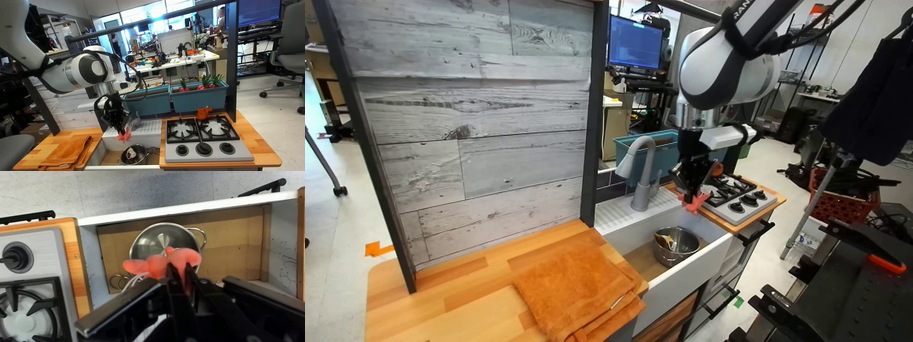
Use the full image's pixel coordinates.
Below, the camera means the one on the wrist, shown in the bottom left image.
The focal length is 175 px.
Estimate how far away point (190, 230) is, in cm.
33.8
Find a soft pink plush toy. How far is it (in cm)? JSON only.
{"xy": [157, 266], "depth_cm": 17.3}
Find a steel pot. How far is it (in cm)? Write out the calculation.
Location: (153, 239)
Edge pixels: (132, 243), (205, 235)
Apparent size = √((205 - 132)² + (243 - 235)²) = 73 px
Physical size ≈ 13.8 cm
Distance from the camera = focal length · physical size / apparent size = 175 · 13.8 / 73 = 33.1 cm
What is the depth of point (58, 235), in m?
0.26
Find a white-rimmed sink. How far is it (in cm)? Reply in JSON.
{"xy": [167, 212], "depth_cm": 25.7}
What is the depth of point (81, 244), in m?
0.28
